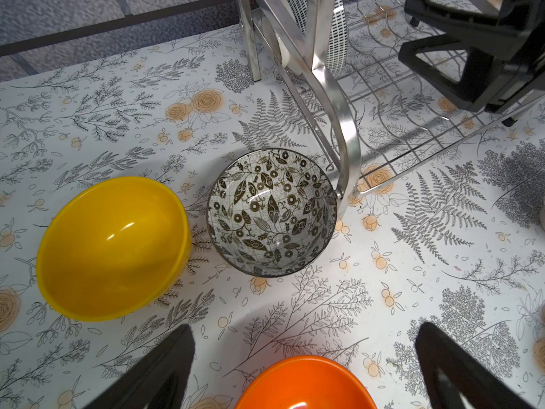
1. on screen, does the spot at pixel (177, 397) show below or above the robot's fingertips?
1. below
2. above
1
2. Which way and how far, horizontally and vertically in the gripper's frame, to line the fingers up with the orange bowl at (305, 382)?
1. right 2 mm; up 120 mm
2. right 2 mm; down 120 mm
2
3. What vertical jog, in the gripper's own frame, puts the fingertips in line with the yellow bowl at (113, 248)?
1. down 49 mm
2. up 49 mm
1
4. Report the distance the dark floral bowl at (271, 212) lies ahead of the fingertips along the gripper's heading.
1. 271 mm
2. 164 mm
2
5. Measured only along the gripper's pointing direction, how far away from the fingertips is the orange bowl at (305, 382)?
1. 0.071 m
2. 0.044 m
2
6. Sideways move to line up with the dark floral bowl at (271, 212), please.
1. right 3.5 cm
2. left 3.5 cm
2
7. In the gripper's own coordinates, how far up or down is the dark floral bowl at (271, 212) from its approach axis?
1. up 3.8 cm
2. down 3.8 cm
2
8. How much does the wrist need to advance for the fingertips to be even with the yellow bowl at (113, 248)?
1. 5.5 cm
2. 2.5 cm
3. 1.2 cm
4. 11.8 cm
4
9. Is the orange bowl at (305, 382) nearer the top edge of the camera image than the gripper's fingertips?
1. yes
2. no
2
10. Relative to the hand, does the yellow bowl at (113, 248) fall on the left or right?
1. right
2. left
2
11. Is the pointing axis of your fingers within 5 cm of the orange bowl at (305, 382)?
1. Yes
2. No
2
